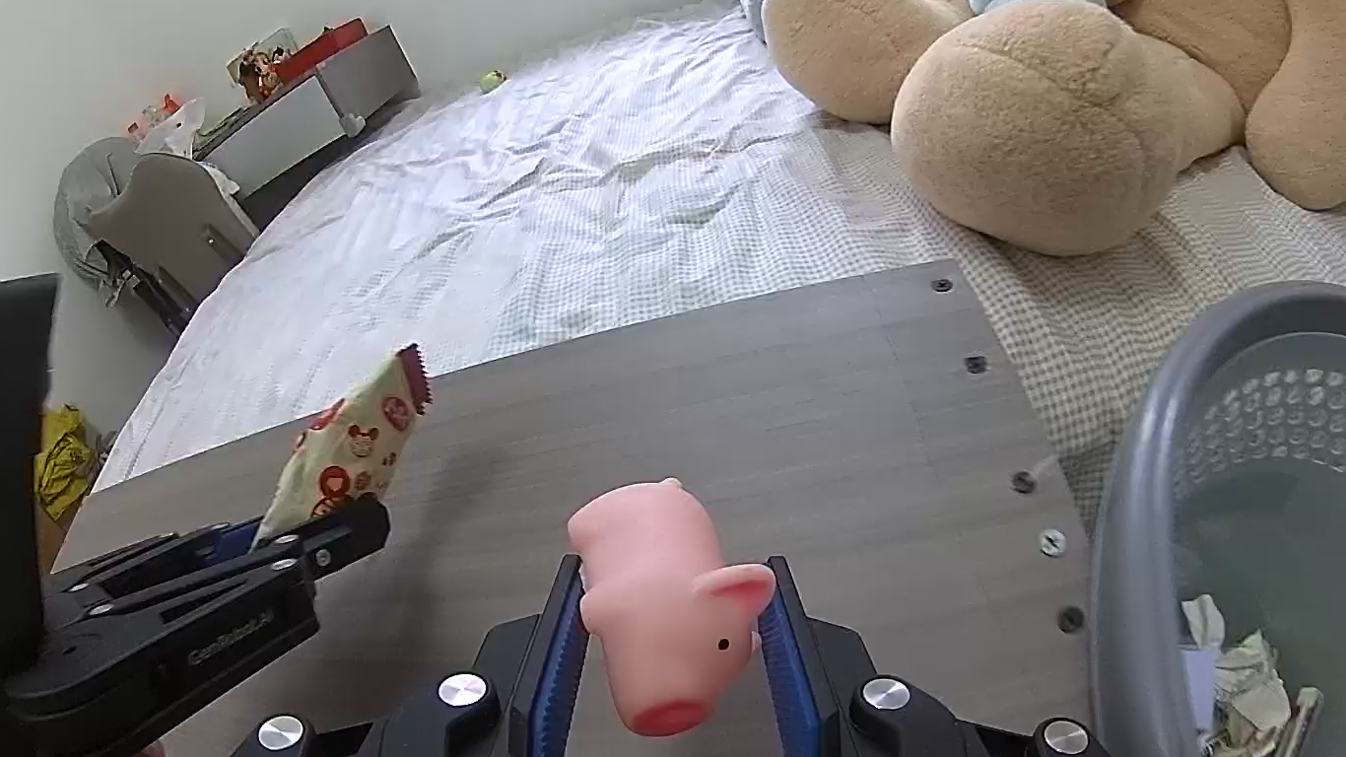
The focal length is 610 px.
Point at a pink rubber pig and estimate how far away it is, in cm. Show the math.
Position in the image: (671, 618)
Edges: (590, 633), (764, 566)
Span in the image = sqrt((764 - 590)^2 + (633 - 566)^2) = 186 px
Real span ≈ 3.1 cm
Depth = focal length * real span / span in the image = 610 * 3.1 / 186 = 10.2 cm
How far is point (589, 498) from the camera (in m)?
0.210
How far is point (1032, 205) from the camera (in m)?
0.290
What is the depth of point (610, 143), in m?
0.698
